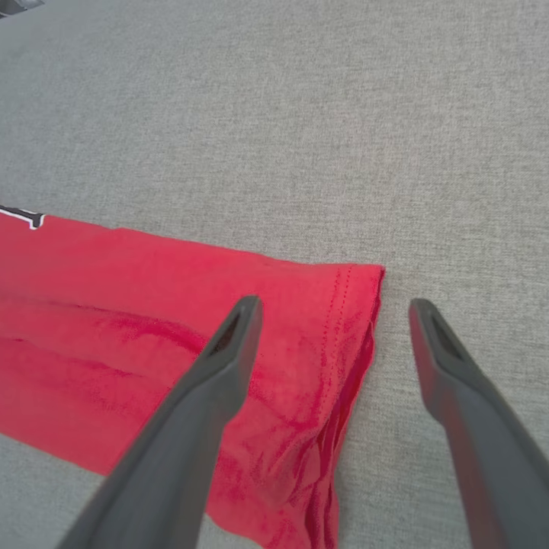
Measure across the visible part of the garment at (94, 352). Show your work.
Real size ≈ 12.6 cm
Opposite edges: (75, 463), (117, 229)
Size in pixels = √((117 − 75)² + (463 − 229)²) = 238 px
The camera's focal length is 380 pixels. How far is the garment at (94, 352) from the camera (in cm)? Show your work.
Depth = focal length × real size ÷ size in pixels = 380 × 12.6 ÷ 238 = 20.1 cm
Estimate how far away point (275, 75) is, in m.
0.216
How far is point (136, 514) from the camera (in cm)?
5.4
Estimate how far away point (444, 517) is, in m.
0.141
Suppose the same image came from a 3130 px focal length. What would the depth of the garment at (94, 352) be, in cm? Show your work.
Depth = focal length × real size ÷ size in pixels = 3130 × 12.6 ÷ 238 = 165.7 cm
